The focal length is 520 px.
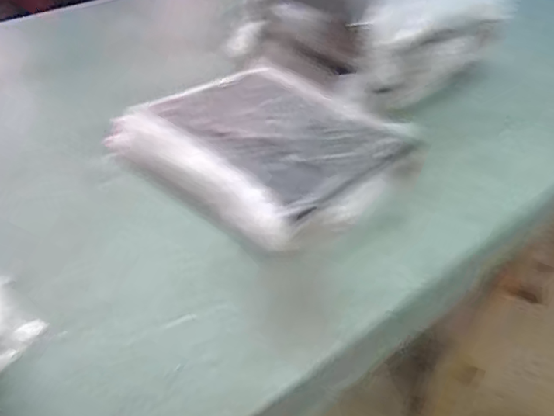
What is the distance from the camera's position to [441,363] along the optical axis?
1453 millimetres

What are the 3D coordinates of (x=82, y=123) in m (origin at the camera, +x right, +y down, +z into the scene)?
(-0.645, -0.279, 1.726)

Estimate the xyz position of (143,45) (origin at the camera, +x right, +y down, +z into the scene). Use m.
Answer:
(-0.424, -0.515, 1.649)

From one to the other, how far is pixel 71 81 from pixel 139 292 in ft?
3.909

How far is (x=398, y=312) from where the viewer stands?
1.993 ft

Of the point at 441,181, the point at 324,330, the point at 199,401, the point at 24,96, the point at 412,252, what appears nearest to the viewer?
the point at 199,401

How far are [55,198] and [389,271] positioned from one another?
1.460m

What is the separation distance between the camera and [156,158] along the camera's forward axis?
81.0 centimetres

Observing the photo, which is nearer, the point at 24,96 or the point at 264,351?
the point at 264,351

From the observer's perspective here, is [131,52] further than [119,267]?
Yes

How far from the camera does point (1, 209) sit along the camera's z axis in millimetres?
1685

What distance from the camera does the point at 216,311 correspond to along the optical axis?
612 mm

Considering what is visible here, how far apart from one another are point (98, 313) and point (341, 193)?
337 mm

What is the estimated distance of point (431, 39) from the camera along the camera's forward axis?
89.4cm

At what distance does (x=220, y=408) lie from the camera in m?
0.506

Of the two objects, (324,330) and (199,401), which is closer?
(199,401)

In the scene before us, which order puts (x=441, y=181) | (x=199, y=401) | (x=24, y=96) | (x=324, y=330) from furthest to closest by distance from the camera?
1. (x=24, y=96)
2. (x=441, y=181)
3. (x=324, y=330)
4. (x=199, y=401)

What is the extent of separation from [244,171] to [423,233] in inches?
9.86

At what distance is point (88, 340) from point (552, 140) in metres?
0.774

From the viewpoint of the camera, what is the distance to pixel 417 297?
2.038 feet

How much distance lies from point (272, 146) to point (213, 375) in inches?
12.92

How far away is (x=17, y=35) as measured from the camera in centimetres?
141.9

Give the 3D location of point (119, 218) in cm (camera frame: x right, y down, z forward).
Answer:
(-23.0, 1.5, 76.3)
